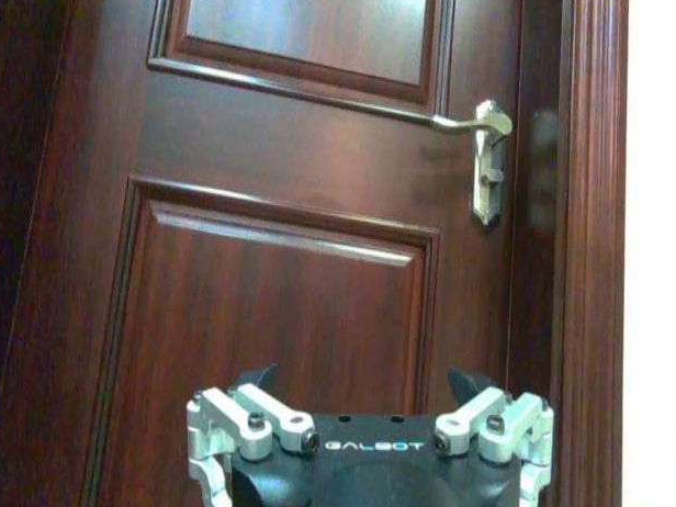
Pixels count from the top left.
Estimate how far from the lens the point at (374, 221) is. 0.514 metres.
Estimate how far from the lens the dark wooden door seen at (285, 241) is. 0.504 metres.
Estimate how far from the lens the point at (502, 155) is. 0.524 metres.
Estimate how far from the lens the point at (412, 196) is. 0.521 metres.
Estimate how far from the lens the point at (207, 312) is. 0.488 metres.
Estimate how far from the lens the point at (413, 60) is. 0.542 metres.
